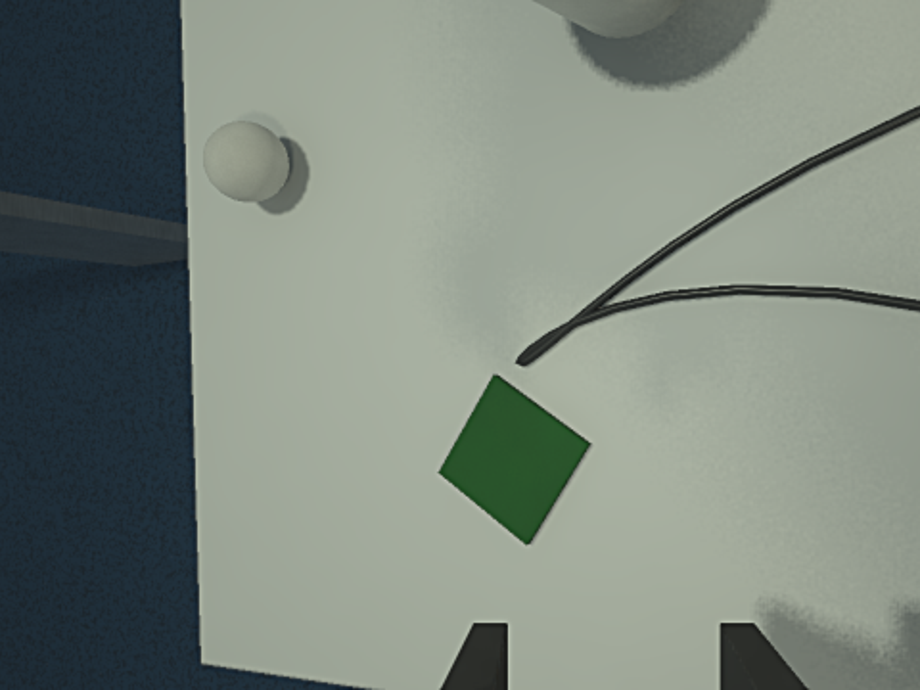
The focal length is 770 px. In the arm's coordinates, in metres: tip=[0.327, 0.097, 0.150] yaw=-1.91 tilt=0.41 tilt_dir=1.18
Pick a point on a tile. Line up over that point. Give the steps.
Tile: pixel (512, 459)
Spot straight below the gripper: (743, 530)
Error right in the picture ~ -0.102 m
Error up in the picture ~ 0.024 m
Picture right, in the arm's axes = (cos(yaw), sin(yaw)) = (cos(-1.91), sin(-1.91)) = (-0.333, -0.943)
Picture up, in the arm's axes = (-sin(yaw), cos(yaw)) = (0.943, -0.333)
Move = error right * picture right + error up * picture up = -0.102 * (-0.333, -0.943) + 0.024 * (0.943, -0.333) = (0.057, 0.088) m
Target = tip + move = (0.327, 0.097) + (0.057, 0.088) = (0.384, 0.185) m
Distance to move = sqrt(0.057**2 + 0.088**2) = 0.105 m
Lined up already (within 0.02 m)? 0.105 >= 0.02, so no
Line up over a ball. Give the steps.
Ball: pixel (246, 161)
Spot straight below the gripper: (743, 530)
Error right in the picture ~ -0.230 m
Error up in the picture ~ 0.163 m
Picture right, in the arm's axes = (cos(yaw), sin(yaw)) = (cos(-1.91), sin(-1.91)) = (-0.333, -0.943)
Picture up, in the arm's axes = (-sin(yaw), cos(yaw)) = (0.943, -0.333)
Move = error right * picture right + error up * picture up = -0.230 * (-0.333, -0.943) + 0.163 * (0.943, -0.333) = (0.230, 0.163) m
Target = tip + move = (0.327, 0.097) + (0.230, 0.163) = (0.557, 0.260) m
Distance to move = sqrt(0.230**2 + 0.163**2) = 0.282 m
Lined up already (within 0.02 m)? 0.282 >= 0.02, so no
